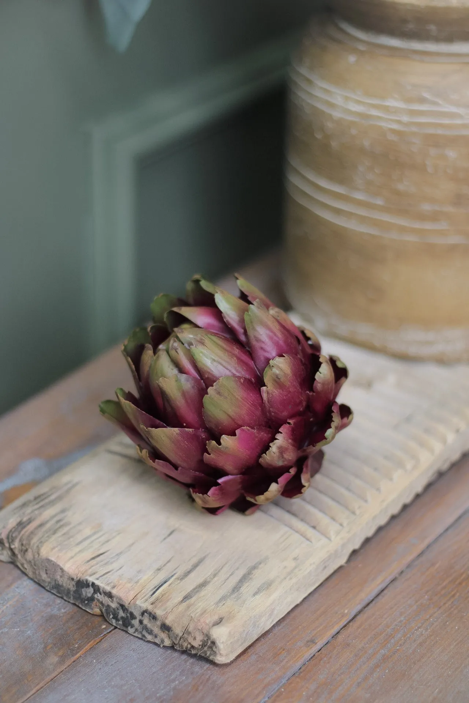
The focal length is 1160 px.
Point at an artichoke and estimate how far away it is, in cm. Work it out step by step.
Pixel: (228, 398)
Edge pixels: (152, 324), (313, 474)
Span in pixels = √((313 − 152)² + (474 − 324)²) = 220 px
Actual span ≈ 9.0 cm
Depth = focal length × actual span ÷ span in pixels = 1160 × 9.0 ÷ 220 = 47.5 cm
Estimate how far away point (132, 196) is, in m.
0.62
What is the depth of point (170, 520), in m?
0.50
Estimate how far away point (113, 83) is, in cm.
58.9
